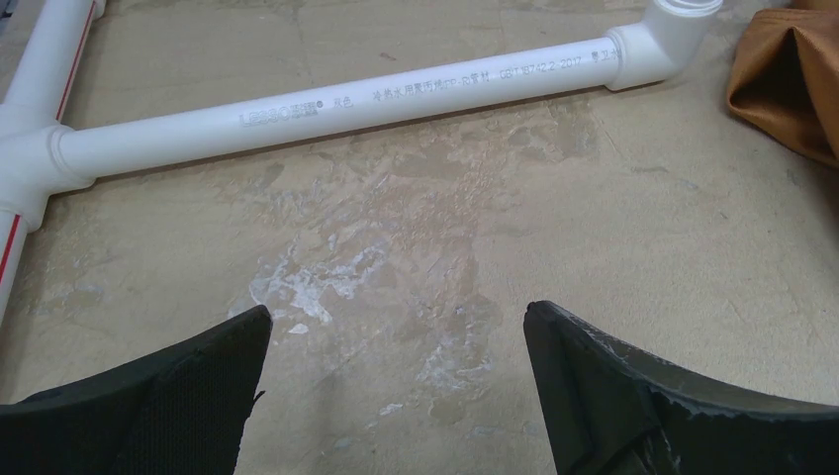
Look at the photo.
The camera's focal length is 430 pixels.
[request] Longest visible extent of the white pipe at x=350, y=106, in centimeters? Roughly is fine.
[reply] 30
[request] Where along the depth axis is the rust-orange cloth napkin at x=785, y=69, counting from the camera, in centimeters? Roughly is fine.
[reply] 21
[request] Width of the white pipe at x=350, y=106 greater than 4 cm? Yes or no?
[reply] no
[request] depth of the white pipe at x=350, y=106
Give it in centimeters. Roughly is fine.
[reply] 22
